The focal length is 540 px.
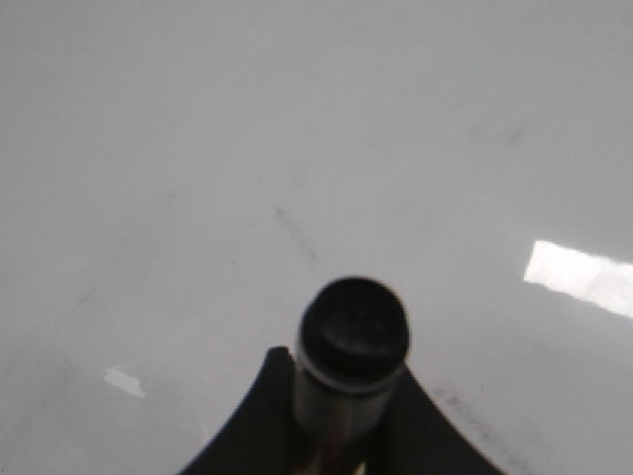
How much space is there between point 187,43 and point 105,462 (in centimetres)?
19.7

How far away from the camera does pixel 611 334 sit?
16.4 centimetres

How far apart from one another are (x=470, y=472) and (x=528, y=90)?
171 millimetres

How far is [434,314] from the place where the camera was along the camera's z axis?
0.596 ft

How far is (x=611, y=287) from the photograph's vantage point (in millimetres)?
169

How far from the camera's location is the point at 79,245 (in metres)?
0.25

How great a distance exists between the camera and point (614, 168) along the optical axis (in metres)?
0.18

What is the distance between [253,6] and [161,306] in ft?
0.52

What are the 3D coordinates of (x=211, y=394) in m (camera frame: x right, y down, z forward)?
(-0.037, 0.056, 0.195)

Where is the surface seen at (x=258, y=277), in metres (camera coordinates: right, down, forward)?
(-0.022, 0.015, 0.209)

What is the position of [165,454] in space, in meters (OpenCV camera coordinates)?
(-0.052, 0.075, 0.191)

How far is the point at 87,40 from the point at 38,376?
0.19 meters

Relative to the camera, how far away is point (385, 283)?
0.19 metres

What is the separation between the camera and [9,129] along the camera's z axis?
0.975 feet

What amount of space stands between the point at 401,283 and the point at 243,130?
0.10 metres

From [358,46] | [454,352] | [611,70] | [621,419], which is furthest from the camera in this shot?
[358,46]

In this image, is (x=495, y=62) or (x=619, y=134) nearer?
(x=619, y=134)

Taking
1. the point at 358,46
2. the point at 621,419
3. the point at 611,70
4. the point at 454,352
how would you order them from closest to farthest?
the point at 621,419 < the point at 454,352 < the point at 611,70 < the point at 358,46

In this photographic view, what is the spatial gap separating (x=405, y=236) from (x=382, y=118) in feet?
0.18

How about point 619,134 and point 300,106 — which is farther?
point 300,106

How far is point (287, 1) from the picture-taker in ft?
0.88

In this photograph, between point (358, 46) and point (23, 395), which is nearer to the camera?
point (23, 395)

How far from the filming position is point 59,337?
22.6 cm
